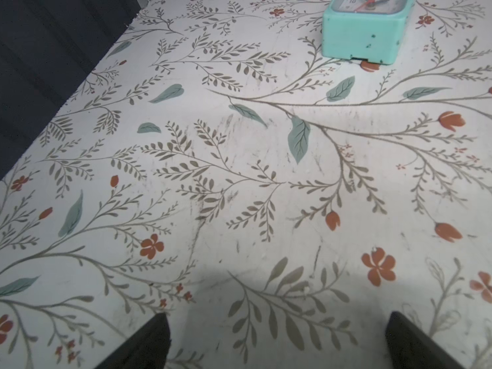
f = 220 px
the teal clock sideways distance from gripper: Right by 0.06 m
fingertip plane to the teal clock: 0.13 m
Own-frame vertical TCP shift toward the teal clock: Up
